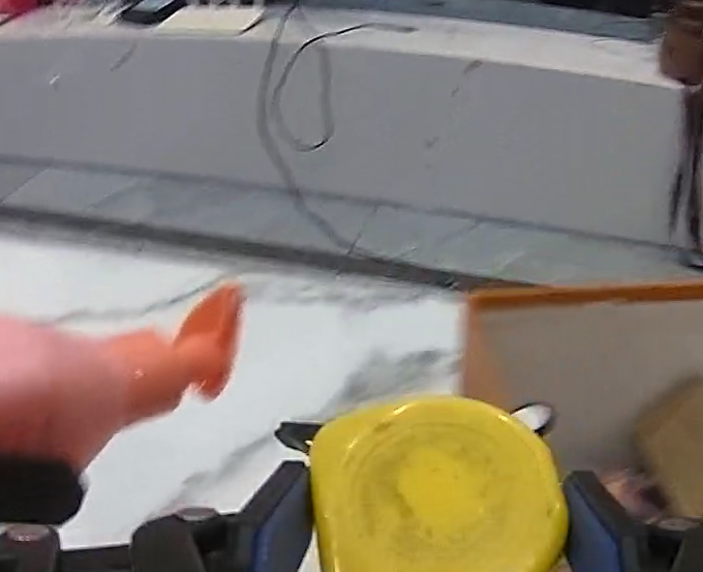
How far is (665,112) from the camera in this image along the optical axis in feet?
3.97

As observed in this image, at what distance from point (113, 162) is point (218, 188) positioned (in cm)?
28.0

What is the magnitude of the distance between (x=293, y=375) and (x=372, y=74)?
1.00 m

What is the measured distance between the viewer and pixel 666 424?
31.6cm

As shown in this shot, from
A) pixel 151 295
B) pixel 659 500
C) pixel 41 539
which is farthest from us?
pixel 151 295

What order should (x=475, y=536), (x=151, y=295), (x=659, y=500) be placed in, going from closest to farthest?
(x=475, y=536) < (x=659, y=500) < (x=151, y=295)

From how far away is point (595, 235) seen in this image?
136.7 centimetres

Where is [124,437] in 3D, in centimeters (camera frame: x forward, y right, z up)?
(40.7, -12.5, -8.1)

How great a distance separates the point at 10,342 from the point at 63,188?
154.6cm

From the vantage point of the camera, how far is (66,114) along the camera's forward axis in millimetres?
1627

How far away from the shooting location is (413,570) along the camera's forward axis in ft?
0.38

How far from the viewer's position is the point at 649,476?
0.33 meters

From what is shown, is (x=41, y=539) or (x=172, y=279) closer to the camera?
(x=41, y=539)

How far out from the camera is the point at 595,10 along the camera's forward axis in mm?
1461

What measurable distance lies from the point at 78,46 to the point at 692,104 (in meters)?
1.22

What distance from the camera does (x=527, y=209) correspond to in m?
1.39

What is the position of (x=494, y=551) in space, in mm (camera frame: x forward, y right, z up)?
(115, 22, -41)

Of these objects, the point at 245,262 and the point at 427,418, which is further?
the point at 245,262

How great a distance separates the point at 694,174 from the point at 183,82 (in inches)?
38.57

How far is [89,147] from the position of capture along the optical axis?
65.02 inches

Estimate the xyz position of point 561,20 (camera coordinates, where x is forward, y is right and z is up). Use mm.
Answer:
(1480, 418, 545)

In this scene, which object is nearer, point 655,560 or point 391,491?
point 655,560

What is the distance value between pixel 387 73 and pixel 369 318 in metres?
0.94
